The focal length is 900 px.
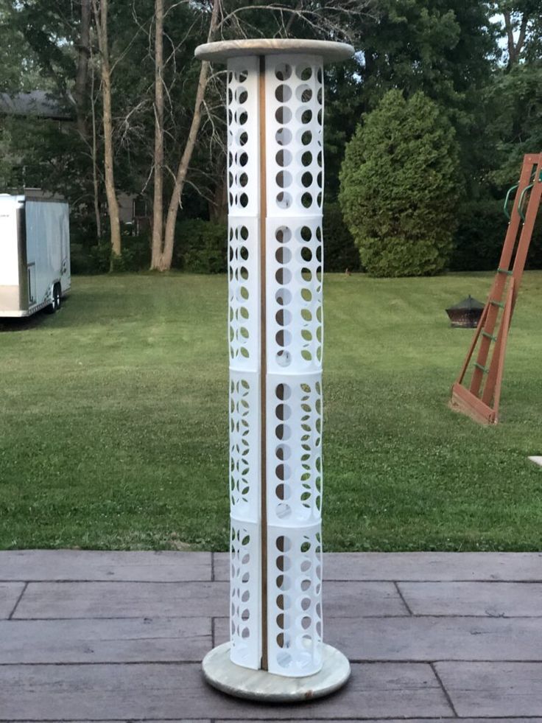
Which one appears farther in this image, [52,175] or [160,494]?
[52,175]

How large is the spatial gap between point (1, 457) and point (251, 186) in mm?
4165

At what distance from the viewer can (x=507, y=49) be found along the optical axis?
38406 millimetres

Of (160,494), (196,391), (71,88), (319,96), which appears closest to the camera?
(319,96)

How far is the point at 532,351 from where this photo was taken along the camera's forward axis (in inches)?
494

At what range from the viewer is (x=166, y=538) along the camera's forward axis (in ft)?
14.5

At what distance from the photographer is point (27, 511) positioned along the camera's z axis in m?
4.92

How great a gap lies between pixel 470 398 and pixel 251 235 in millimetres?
5645

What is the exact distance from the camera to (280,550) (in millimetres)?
2861

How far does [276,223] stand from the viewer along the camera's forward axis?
2.72 m

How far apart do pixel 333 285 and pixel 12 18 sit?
17.0 meters

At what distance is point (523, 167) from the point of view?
7586 millimetres

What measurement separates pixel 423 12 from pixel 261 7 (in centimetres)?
771

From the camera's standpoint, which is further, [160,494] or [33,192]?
[33,192]

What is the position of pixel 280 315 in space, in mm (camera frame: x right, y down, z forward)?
(29, -144, 2783)

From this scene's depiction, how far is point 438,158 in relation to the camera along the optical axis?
23688 mm

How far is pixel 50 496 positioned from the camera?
17.2 feet

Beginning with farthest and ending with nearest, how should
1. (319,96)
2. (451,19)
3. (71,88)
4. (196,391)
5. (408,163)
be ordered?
(71,88) > (451,19) > (408,163) > (196,391) > (319,96)

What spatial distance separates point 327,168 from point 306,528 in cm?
2924

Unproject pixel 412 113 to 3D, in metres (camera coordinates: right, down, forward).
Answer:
(3.76, -6.62, 23.95)

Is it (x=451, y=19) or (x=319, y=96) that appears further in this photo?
(x=451, y=19)

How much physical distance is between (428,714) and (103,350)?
35.3ft

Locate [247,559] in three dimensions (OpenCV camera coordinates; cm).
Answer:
(-8, 64, 292)
